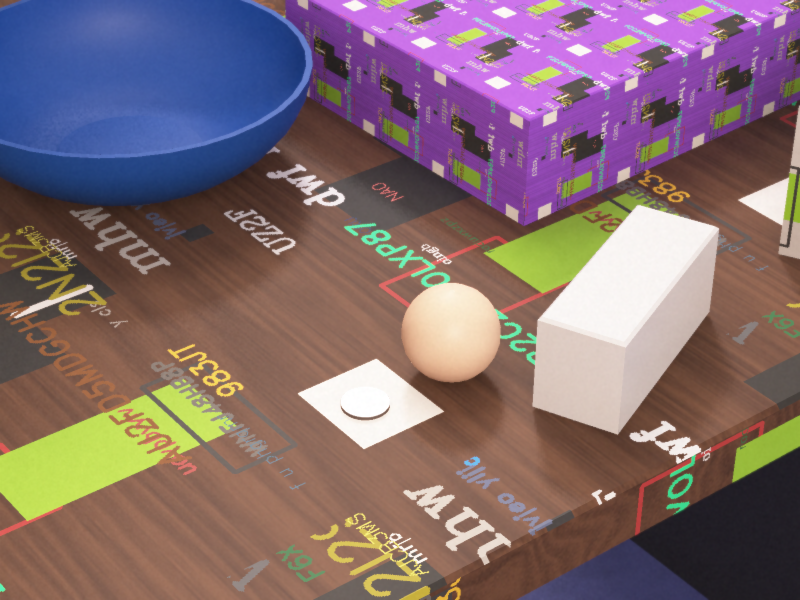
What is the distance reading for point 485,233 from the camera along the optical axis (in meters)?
0.89

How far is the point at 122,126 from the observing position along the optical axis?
3.146ft

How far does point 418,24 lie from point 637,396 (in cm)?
25.0

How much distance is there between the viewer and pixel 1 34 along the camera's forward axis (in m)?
0.96

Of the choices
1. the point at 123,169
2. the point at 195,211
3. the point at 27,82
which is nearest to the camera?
the point at 123,169

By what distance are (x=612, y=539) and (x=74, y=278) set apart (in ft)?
0.87

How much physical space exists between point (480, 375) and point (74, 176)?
19.8cm

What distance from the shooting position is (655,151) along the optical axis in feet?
3.06

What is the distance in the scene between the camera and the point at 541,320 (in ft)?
2.48

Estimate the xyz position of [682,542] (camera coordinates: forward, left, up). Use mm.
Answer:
(1904, -273, -235)

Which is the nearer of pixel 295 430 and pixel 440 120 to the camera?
pixel 295 430

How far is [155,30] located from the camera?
3.244ft

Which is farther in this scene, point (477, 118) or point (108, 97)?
point (108, 97)

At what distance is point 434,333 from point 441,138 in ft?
0.56

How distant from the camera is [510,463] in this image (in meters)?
0.75

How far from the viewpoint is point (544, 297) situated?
84.6 cm

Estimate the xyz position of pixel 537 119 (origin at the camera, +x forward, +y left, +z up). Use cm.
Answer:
(86.5, -6.0, 7.9)
